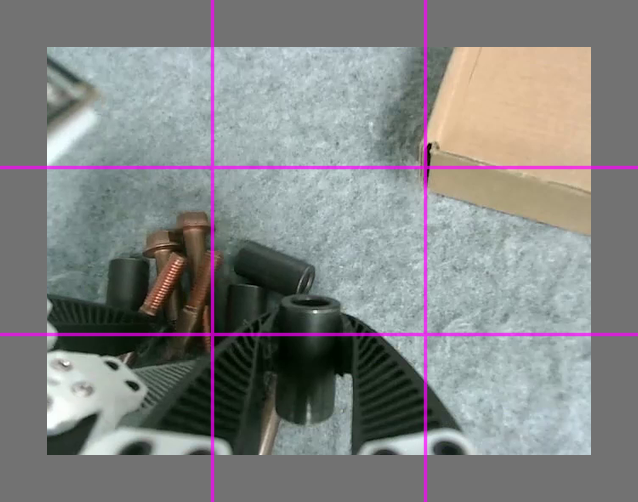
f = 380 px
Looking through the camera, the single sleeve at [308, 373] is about 11.5 cm away.
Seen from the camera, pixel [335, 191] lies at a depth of 18.7 cm.
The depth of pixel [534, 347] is 15.3 cm.
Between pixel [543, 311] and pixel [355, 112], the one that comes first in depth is pixel [543, 311].
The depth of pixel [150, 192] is 20.6 cm.
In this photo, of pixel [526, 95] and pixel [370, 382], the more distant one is pixel [526, 95].
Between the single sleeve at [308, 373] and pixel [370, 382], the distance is 2.7 cm.
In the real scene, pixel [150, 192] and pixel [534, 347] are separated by 19.8 cm, point to point.
